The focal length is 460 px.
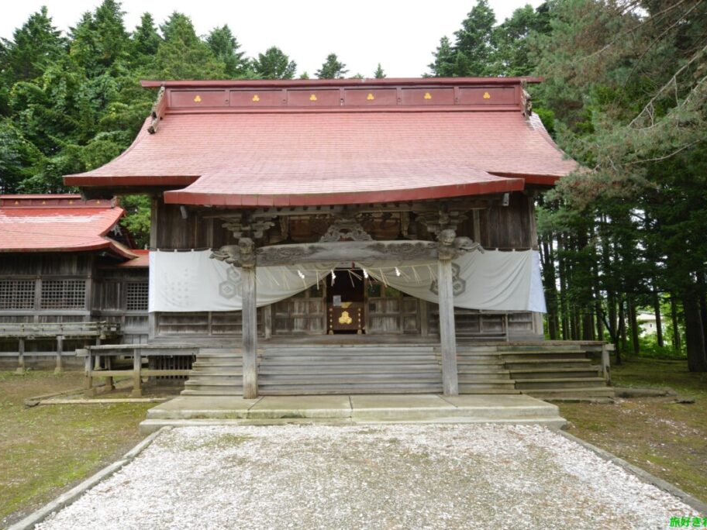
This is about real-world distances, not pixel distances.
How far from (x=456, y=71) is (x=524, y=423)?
89.1 feet

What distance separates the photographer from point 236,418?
258 inches

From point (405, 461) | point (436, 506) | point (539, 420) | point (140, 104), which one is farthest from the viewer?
point (140, 104)

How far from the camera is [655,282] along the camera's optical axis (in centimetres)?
1051

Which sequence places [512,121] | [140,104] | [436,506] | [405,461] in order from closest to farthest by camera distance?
[436,506] → [405,461] → [512,121] → [140,104]

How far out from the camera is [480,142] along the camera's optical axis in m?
11.4

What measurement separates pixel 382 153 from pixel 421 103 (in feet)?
10.1

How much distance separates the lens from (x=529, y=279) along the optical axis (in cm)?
986

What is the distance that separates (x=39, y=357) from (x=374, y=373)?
38.9 ft

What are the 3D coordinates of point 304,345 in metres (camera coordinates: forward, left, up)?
(9.13, 0.99, -1.60)

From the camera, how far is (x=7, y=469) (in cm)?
494

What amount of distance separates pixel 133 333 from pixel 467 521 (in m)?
14.7

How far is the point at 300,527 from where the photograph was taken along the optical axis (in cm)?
341

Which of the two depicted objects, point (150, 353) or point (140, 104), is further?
point (140, 104)

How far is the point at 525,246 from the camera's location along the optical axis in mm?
10123

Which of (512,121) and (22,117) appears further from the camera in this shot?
(22,117)

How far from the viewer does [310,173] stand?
8955 millimetres

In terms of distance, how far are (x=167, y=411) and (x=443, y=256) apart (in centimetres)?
487

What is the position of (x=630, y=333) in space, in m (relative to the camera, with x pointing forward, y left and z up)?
(25.06, -14.84, -3.68)

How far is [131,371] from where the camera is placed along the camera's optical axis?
29.0ft

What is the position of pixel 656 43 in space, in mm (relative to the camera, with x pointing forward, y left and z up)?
(7027, -4541, 3326)

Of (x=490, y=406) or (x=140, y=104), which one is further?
(x=140, y=104)

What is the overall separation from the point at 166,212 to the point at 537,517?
917cm
